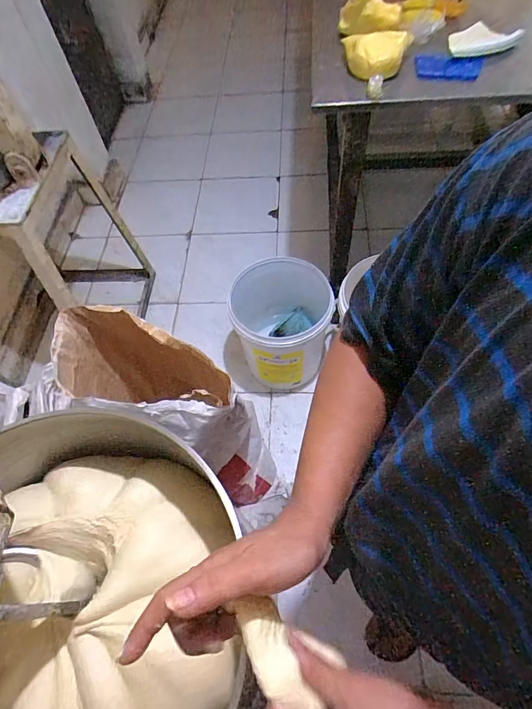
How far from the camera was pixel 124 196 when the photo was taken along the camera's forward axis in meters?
2.110

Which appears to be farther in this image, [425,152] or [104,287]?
[104,287]

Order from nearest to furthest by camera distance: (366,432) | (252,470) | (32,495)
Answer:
(366,432) < (32,495) < (252,470)

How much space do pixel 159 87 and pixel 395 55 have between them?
6.549ft

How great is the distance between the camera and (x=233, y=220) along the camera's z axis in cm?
196.4

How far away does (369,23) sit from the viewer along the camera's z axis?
31.00 inches

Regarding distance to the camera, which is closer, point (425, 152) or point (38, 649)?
point (38, 649)

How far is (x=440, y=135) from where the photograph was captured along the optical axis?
0.887m

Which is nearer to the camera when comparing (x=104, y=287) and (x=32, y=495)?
(x=32, y=495)

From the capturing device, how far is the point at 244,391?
146.4 centimetres

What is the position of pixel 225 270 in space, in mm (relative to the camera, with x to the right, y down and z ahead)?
(-194, -405, 1918)

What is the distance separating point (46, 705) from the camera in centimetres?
51.1

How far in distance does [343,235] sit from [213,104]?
1798 millimetres

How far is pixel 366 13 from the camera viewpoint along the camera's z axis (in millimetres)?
770

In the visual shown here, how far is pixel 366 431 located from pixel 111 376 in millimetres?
764

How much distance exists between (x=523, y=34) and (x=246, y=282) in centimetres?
86.0

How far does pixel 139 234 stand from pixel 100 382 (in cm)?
121.7

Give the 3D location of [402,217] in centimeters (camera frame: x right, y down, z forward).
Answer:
(39.4, -39.5, 115.5)

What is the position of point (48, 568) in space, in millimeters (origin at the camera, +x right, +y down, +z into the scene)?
(-324, 320, 596)

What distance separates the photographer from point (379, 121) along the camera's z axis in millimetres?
845

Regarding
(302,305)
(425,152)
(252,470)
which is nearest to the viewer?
(425,152)

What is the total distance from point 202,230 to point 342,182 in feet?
3.330

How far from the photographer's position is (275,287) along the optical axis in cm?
139.6
